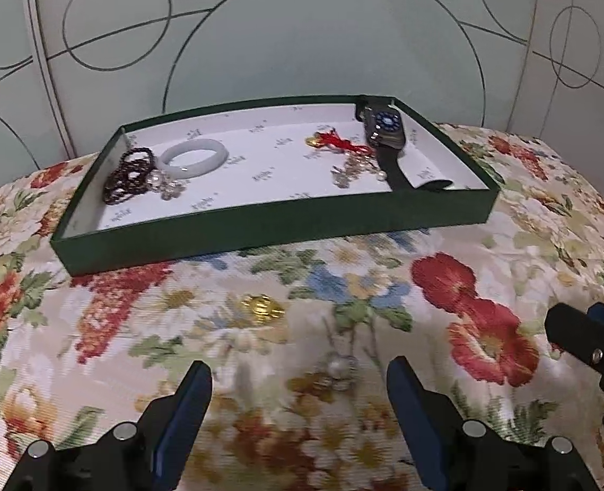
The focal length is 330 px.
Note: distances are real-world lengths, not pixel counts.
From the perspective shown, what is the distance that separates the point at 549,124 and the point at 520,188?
0.41 meters

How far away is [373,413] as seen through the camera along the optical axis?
5.19 inches

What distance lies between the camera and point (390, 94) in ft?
1.37

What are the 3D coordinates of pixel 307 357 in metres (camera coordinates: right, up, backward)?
(0.003, -0.055, -0.154)

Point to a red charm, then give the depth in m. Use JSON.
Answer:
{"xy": [339, 142], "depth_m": 0.301}

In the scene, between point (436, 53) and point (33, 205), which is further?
point (436, 53)

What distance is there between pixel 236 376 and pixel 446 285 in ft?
0.45

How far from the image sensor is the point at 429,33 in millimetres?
357

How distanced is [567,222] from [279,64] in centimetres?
38.1

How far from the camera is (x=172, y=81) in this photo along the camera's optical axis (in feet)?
1.18

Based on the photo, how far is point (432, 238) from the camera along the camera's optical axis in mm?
222

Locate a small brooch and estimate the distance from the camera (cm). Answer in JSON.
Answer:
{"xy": [344, 174], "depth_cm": 28.0}

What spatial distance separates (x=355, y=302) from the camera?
180 millimetres

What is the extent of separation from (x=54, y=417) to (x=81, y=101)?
0.40 meters

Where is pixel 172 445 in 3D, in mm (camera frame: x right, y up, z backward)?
(-34, -51, -67)

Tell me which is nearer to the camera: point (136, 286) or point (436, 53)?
point (136, 286)

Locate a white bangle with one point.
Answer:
[194, 158]

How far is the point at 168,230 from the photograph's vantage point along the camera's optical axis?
18.5 centimetres

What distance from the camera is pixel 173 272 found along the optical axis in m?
0.20

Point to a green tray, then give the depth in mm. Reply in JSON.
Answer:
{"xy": [275, 233], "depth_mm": 206}

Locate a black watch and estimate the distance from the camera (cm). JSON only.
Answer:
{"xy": [384, 132], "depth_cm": 28.8}

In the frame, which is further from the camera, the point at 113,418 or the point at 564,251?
the point at 564,251
